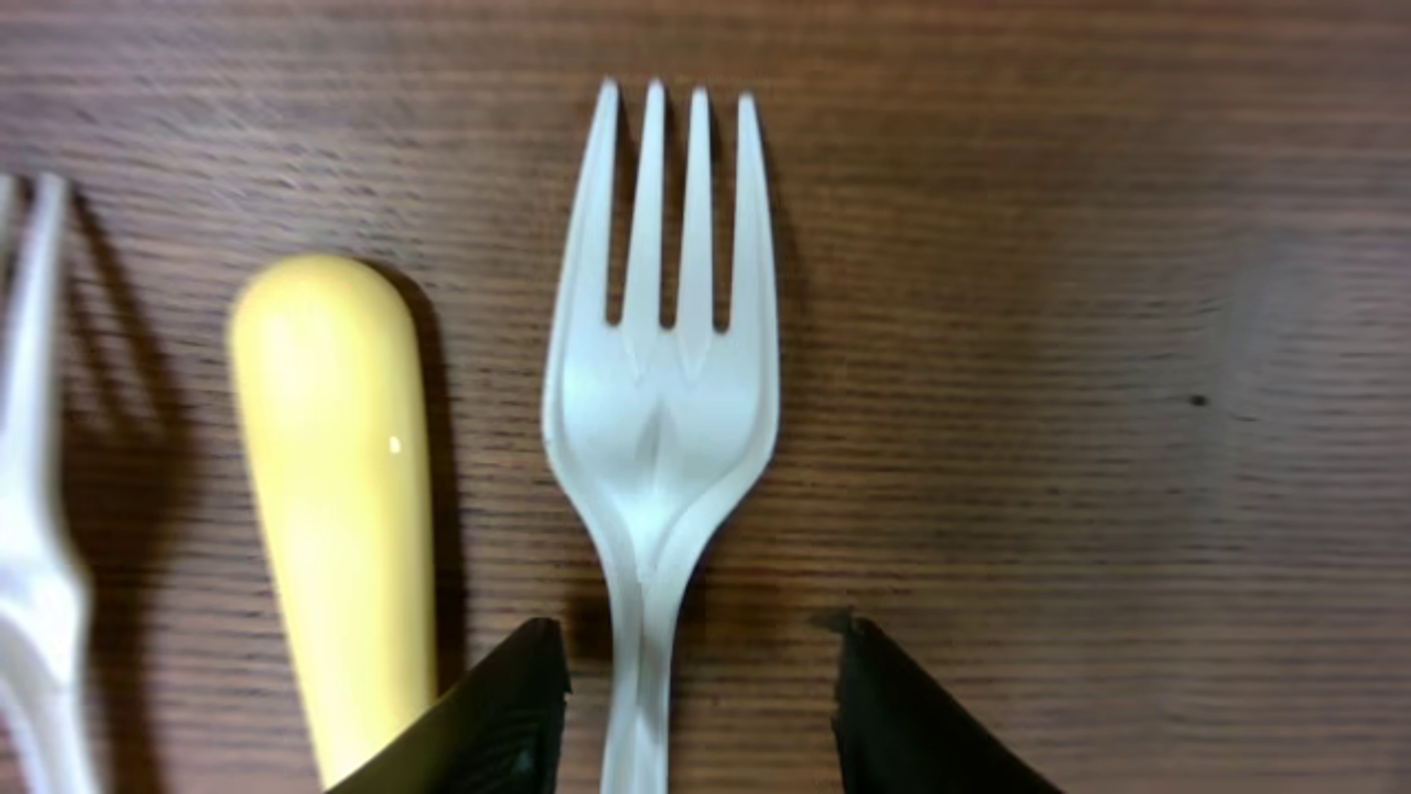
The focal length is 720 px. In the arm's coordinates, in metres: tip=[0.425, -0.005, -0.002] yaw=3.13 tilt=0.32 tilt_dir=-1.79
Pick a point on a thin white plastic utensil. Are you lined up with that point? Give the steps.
Thin white plastic utensil: at (658, 395)
Spot straight below the gripper: (695, 620)
Offset right in the picture ≈ -0.005 m
Offset up in the picture ≈ 0.034 m
Picture right, in the arm's axes = (cos(yaw), sin(yaw)) = (cos(3.13), sin(3.13)) = (-1.000, 0.012)
Picture up, in the arm's axes = (-sin(yaw), cos(yaw)) = (-0.012, -1.000)
Move = offset right · picture right + offset up · picture up = -0.005 · (-1.000, 0.012) + 0.034 · (-0.012, -1.000) = (0.005, -0.034) m
Goal = tip + move = (0.425, -0.005) + (0.005, -0.034) = (0.430, -0.039) m
Distance to move = √(0.005² + (-0.034)²) = 0.034 m
Lined up (within 0.02 m)? 0.034 ≥ 0.02, so no
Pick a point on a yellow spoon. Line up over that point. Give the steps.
Yellow spoon: at (325, 365)
Spot straight below the gripper: (695, 620)
Offset right in the picture ≈ -0.046 m
Offset up in the picture ≈ 0.038 m
Picture right, in the arm's axes = (cos(yaw), sin(yaw)) = (cos(3.13), sin(3.13)) = (-1.000, 0.012)
Picture up, in the arm's axes = (-sin(yaw), cos(yaw)) = (-0.012, -1.000)
Move = offset right · picture right + offset up · picture up = -0.046 · (-1.000, 0.012) + 0.038 · (-0.012, -1.000) = (0.046, -0.039) m
Goal = tip + move = (0.425, -0.005) + (0.046, -0.039) = (0.471, -0.044) m
Distance to move = √(0.046² + (-0.039)²) = 0.060 m
Lined up to begin with (within 0.02 m)? 0.060 ≥ 0.02, so no
